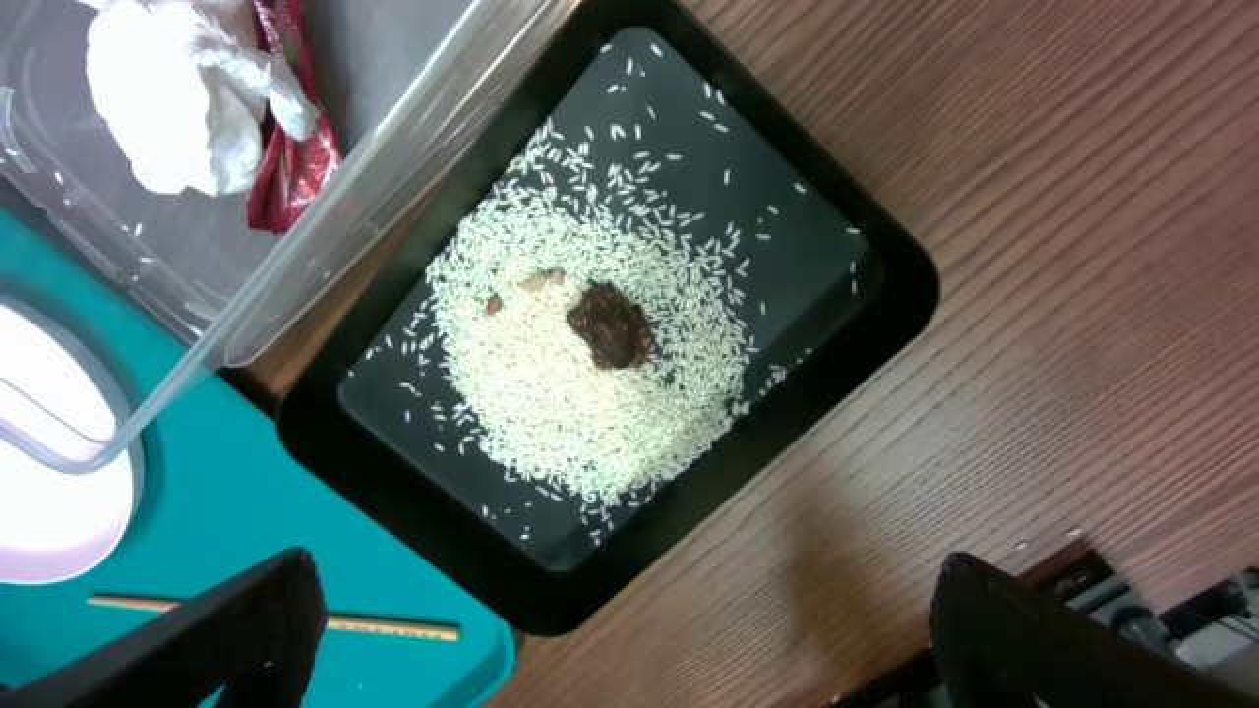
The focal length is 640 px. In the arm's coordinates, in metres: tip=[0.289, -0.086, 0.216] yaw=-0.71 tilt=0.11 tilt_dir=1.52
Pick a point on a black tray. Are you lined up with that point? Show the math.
Black tray: at (439, 498)
Where the gripper would land: (657, 267)
Error right in the image ≈ -0.119 m
Error up in the image ≈ -0.134 m
Image right, in the arm's axes = (cos(yaw), sin(yaw)) = (cos(-0.71), sin(-0.71)) = (0.758, -0.652)
Image up, in the arm's axes = (-sin(yaw), cos(yaw)) = (0.652, 0.758)
Move = error right × image right + error up × image up = -0.119 × (0.758, -0.652) + (-0.134) × (0.652, 0.758) = (-0.178, -0.024) m
Goal = tip + move = (0.289, -0.086) + (-0.178, -0.024) = (0.111, -0.110) m
Length of the move = √((-0.178)² + (-0.024)²) = 0.180 m
Lined up (within 0.02 m)? 0.180 ≥ 0.02, so no
